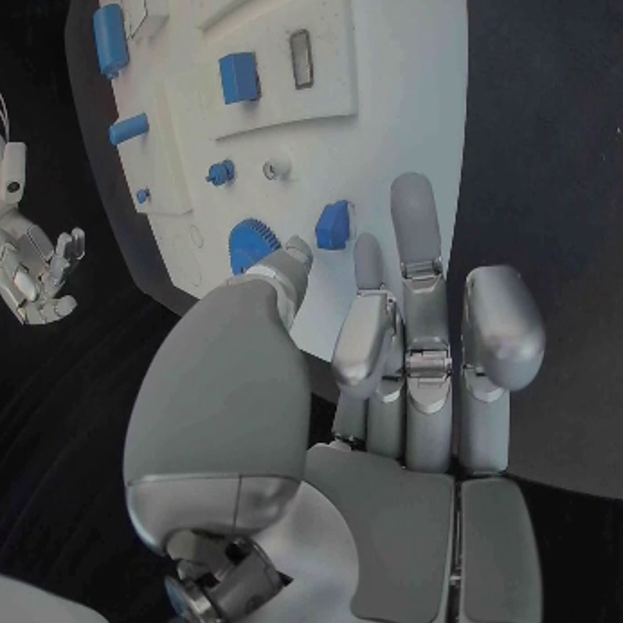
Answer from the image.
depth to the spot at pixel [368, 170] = 11.9 cm.
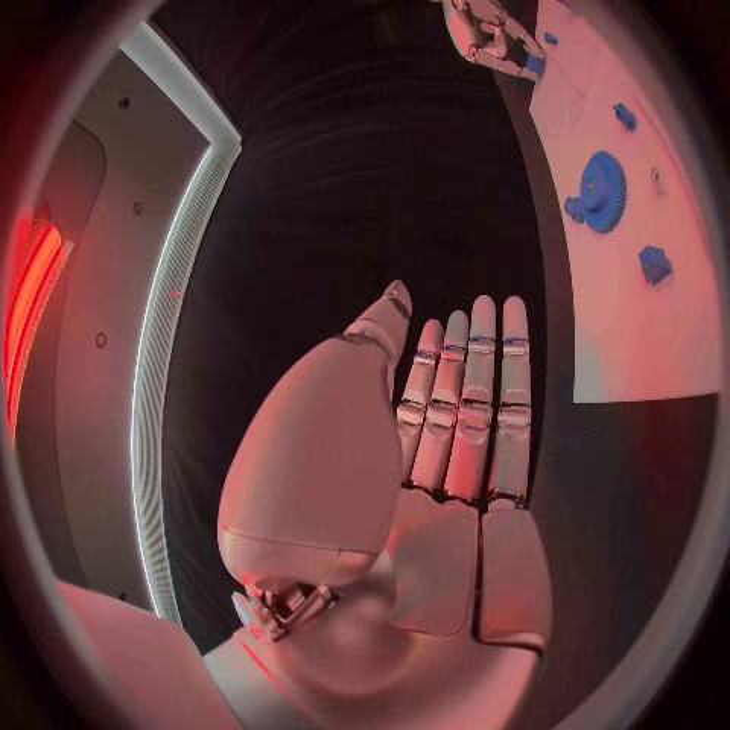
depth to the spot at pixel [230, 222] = 91.2 cm.
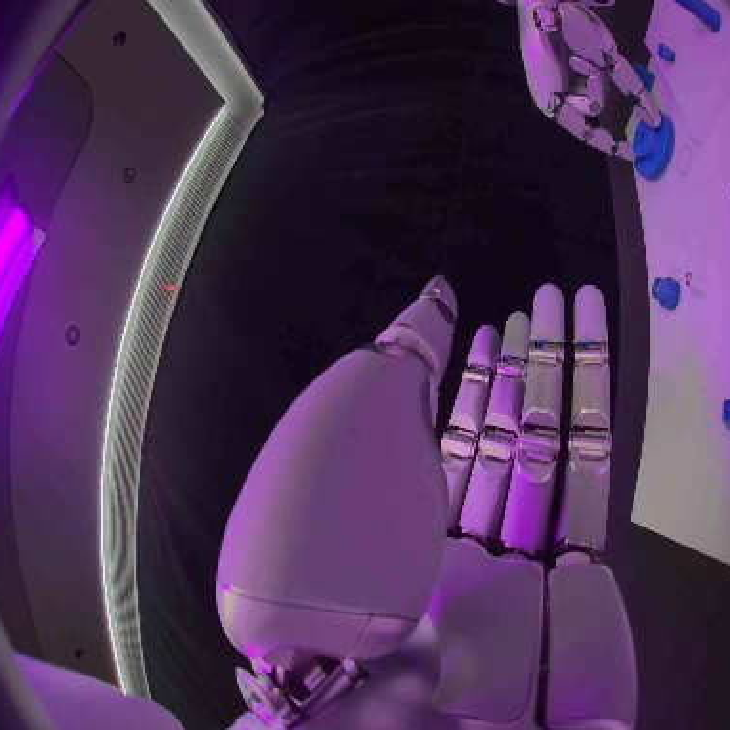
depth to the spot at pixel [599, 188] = 47.7 cm.
